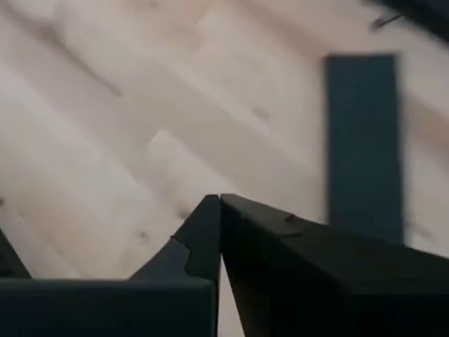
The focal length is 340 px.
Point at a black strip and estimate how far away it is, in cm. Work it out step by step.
Pixel: (364, 145)
Endpoints: (328, 150), (399, 149)
Size in the image = sqrt((399 - 328)^2 + (150 - 149)^2) = 71 px
Physical size ≈ 4.8 cm
Distance from the camera = focal length * physical size / size in the image = 340 * 4.8 / 71 = 23.0 cm
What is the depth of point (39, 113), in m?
0.304
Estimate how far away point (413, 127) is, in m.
0.241
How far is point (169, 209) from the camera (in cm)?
26.7
